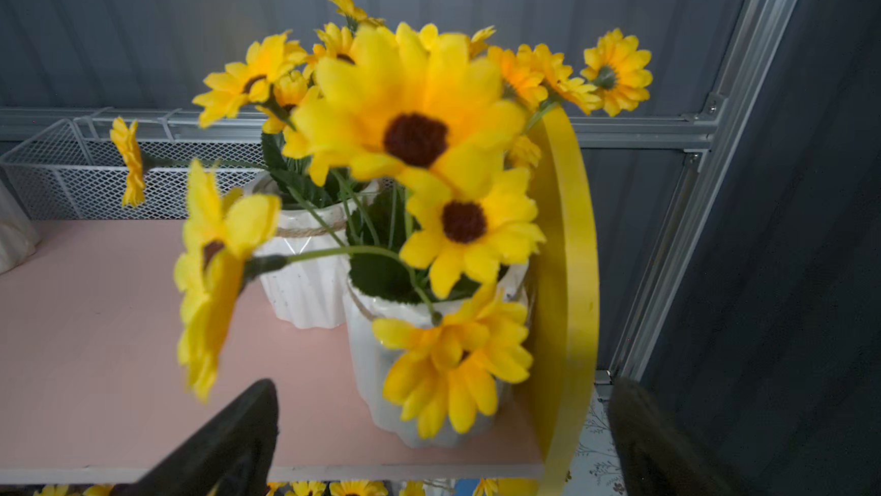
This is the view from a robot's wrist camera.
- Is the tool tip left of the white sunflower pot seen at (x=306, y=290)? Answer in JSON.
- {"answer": false}
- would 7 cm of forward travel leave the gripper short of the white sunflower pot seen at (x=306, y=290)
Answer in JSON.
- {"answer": true}
